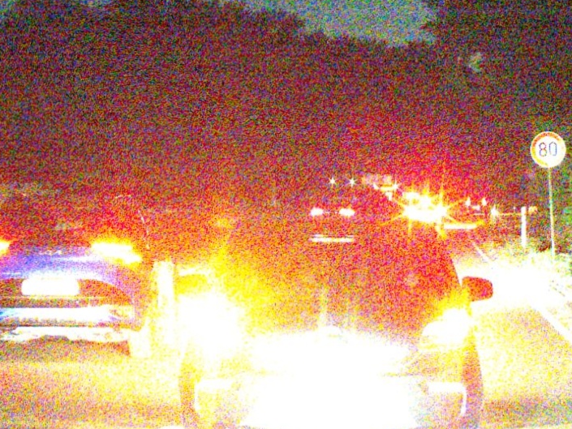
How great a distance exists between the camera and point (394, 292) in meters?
14.1

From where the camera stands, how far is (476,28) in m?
78.2

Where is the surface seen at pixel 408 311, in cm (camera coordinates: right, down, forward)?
(60, 47, 1368)

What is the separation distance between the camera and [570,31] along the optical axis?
74.4 metres

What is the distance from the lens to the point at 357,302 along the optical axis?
1403 cm

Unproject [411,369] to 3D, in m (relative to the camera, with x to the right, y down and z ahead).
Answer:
(0.62, 0.76, 13.73)

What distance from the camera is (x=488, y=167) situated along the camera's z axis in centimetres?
5838

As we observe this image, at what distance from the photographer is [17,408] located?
2136 cm

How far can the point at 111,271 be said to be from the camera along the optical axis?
26060mm

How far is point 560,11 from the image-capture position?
2803 inches

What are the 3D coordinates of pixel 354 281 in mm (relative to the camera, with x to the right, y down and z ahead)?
(350, 340, 14041)

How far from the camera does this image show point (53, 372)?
26.0m
